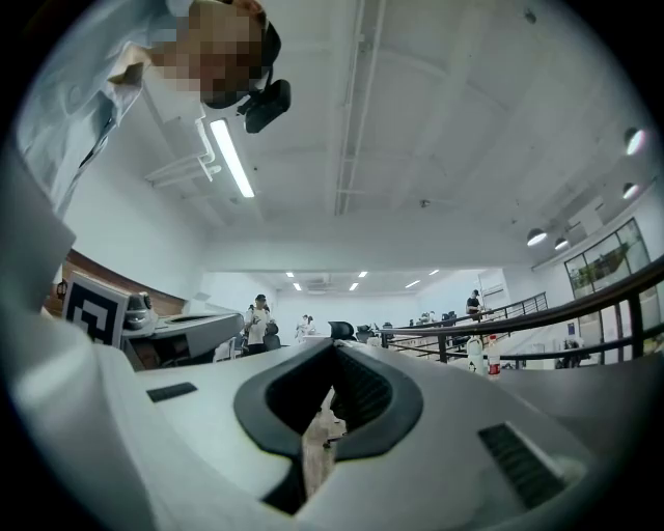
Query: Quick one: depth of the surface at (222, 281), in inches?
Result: About 130.3 in.
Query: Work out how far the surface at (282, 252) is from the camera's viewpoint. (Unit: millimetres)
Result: About 2960 mm.
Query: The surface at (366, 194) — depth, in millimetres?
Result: About 3015 mm.
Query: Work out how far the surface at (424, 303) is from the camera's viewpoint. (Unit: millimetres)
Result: About 5120 mm.
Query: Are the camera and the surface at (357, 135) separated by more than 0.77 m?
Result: Yes.
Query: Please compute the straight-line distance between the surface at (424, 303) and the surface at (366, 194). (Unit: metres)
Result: About 4.459 m.
